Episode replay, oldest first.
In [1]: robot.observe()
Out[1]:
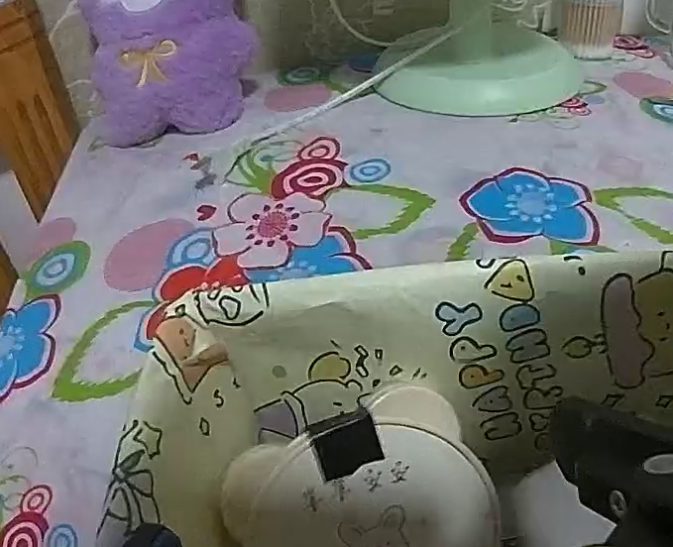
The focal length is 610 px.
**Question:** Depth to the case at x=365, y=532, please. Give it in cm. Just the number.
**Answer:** 14.9

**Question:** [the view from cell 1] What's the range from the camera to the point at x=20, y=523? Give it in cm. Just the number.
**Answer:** 22.1

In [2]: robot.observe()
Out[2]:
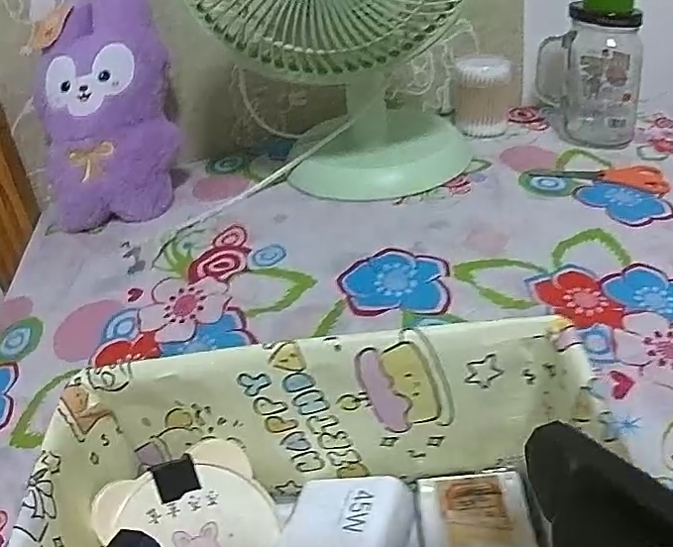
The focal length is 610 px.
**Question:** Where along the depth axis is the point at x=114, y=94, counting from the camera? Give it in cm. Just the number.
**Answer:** 50.0

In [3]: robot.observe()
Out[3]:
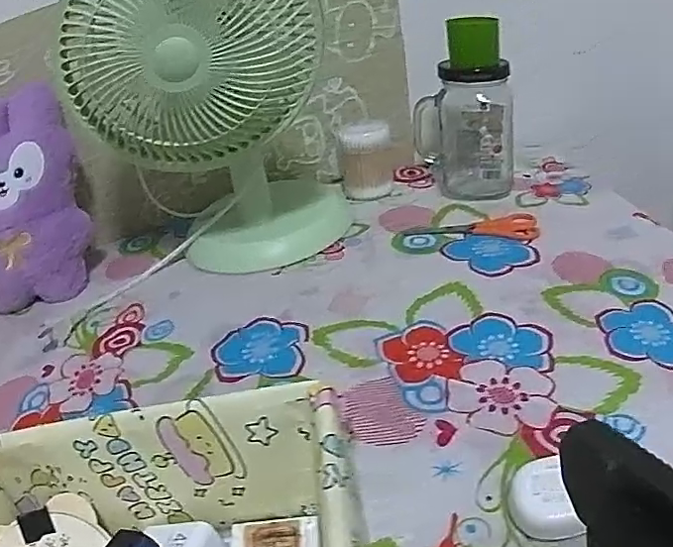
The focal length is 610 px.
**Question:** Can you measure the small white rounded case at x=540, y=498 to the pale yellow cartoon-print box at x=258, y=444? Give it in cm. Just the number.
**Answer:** 14.1

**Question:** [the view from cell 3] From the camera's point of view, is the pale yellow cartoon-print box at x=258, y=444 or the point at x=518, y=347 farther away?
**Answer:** point at x=518, y=347

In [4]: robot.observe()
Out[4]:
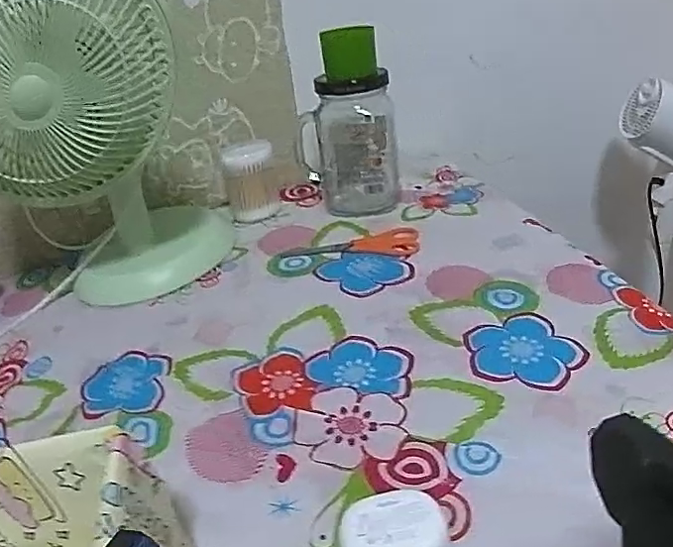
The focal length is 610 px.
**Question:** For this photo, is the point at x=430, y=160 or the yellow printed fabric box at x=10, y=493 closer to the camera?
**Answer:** yellow printed fabric box at x=10, y=493

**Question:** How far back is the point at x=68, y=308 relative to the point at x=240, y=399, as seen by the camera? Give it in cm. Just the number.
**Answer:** 16.0

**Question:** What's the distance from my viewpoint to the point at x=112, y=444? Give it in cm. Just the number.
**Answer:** 23.4

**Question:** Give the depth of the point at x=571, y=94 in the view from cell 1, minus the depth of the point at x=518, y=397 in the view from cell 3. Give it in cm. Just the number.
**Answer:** 7.6

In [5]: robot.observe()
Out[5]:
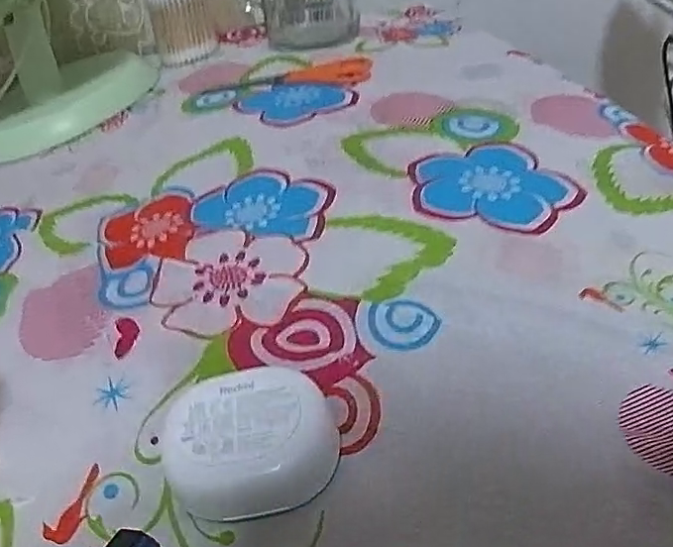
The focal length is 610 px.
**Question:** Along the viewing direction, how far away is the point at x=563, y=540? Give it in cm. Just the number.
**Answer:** 14.4

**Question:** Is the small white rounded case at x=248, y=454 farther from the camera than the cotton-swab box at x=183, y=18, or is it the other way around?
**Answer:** cotton-swab box

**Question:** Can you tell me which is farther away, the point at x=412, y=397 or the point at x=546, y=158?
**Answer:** point at x=546, y=158

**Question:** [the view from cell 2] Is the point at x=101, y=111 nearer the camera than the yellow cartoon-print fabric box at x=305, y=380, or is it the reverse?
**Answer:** yellow cartoon-print fabric box at x=305, y=380

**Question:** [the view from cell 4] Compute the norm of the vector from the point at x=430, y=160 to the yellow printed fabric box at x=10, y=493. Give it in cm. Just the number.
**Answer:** 61.1

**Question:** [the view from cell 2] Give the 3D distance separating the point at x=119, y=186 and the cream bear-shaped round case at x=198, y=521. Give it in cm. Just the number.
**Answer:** 38.0

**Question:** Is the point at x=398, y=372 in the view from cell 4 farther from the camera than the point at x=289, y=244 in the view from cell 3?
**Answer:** No

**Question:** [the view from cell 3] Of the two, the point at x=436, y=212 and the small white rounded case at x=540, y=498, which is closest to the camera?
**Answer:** small white rounded case at x=540, y=498

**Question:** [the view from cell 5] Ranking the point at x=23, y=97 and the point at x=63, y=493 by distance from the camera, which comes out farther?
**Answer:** point at x=23, y=97

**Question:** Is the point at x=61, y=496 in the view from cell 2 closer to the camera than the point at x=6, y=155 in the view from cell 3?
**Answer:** Yes

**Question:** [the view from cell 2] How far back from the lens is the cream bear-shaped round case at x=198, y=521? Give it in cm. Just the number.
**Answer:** 21.6

